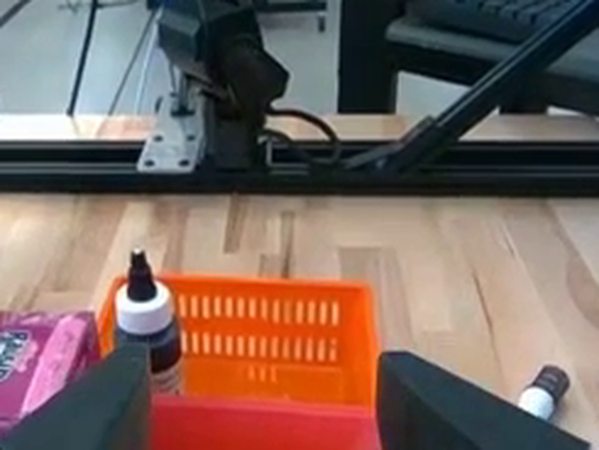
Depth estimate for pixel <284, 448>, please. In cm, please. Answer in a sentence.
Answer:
Relative to the camera, pixel <284, 448> sits at a depth of 37.8cm.
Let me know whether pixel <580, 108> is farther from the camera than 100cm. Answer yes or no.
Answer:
no
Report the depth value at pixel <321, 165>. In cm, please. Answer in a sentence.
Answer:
Pixel <321, 165> is at a depth of 68.7cm.
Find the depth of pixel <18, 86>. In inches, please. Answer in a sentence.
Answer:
From the viewpoint of this photo, pixel <18, 86> is 121.8in away.
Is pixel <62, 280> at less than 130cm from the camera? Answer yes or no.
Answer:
yes
